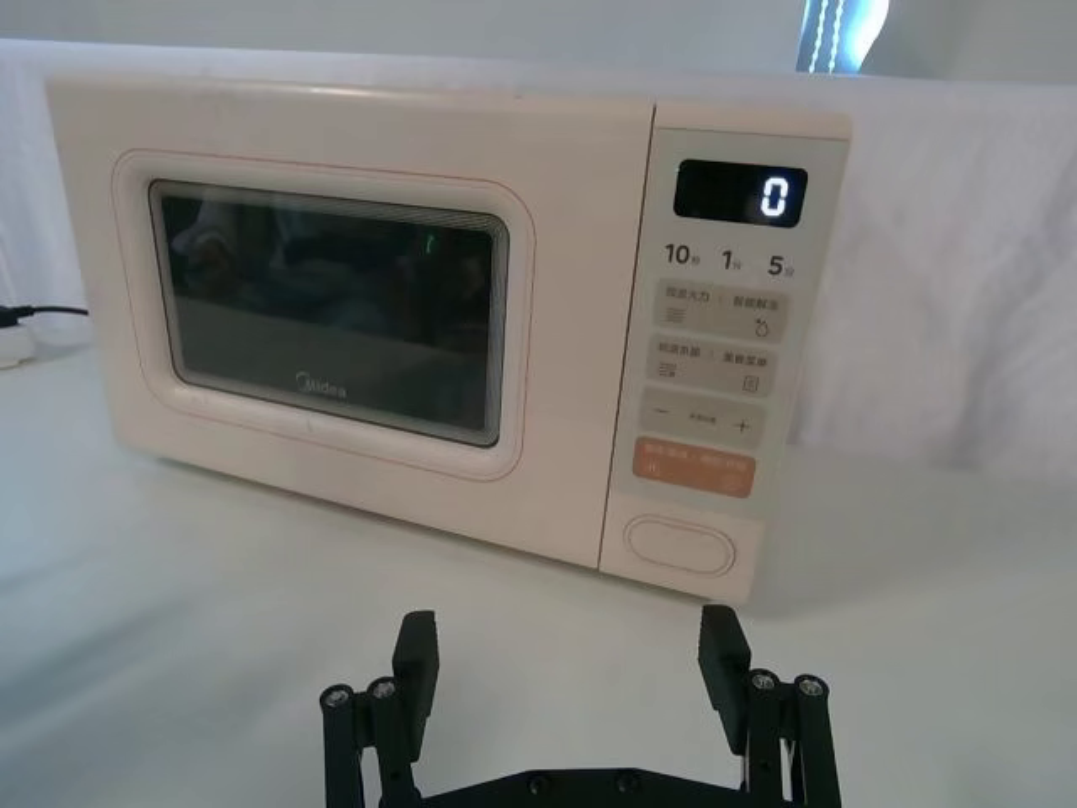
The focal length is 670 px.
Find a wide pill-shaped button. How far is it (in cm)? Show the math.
Location: (680, 544)
Edges: (625, 531), (735, 558)
Size in pixels = sqrt((735 - 625)^2 + (558 - 531)^2) = 113 px
True size ≈ 5.8 cm
Distance = focal length * true size / size in pixels = 670 * 5.8 / 113 = 34.4 cm
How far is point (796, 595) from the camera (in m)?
0.385
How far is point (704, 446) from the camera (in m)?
0.325
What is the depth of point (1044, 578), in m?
0.418
